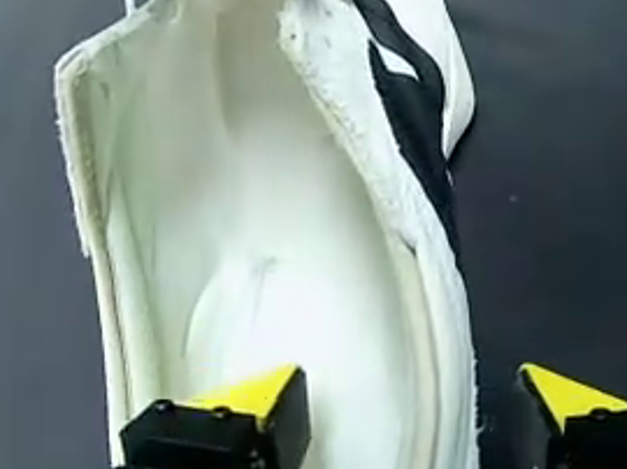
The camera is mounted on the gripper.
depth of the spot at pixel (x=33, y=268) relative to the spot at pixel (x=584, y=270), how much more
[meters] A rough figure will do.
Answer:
approx. 0.06 m
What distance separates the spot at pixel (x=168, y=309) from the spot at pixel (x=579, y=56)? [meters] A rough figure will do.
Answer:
approx. 0.20 m
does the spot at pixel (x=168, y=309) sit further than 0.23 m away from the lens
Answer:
no
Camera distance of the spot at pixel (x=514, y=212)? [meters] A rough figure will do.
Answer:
approx. 0.17 m
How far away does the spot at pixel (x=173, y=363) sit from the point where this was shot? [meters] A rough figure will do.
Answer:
approx. 0.17 m
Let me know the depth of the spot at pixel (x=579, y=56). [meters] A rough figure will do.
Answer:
approx. 0.18 m
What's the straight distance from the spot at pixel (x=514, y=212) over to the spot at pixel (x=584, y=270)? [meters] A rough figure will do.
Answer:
approx. 0.03 m
